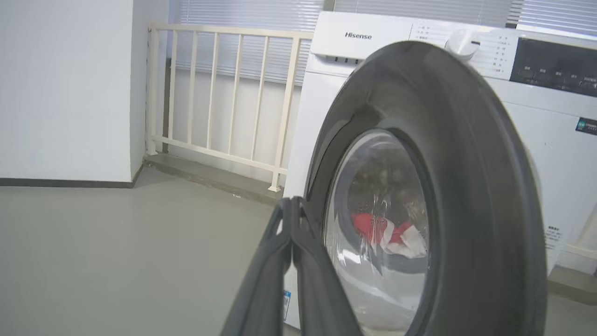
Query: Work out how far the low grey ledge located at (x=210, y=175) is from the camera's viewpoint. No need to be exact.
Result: 1421 millimeters
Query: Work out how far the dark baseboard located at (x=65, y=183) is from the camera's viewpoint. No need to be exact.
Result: 1197 millimeters
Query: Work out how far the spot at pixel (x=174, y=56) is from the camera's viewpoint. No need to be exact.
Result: 1312 millimeters
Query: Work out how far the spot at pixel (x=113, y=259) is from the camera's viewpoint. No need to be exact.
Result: 778 millimeters
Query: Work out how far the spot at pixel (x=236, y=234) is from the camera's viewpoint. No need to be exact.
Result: 1043 millimeters
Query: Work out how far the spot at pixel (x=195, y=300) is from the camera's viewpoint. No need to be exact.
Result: 688 millimeters
